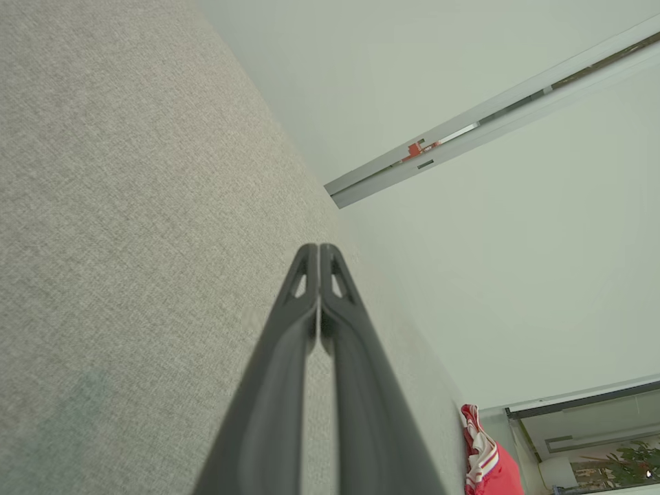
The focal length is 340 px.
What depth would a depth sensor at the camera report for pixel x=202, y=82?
That's 28.2 centimeters.

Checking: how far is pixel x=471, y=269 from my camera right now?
The depth is 90.4 centimeters.

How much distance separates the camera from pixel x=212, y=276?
It's roughly 21.1 centimeters from the lens.

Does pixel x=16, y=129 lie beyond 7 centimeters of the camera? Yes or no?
yes

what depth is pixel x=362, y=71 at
It's about 64.6 centimeters away.

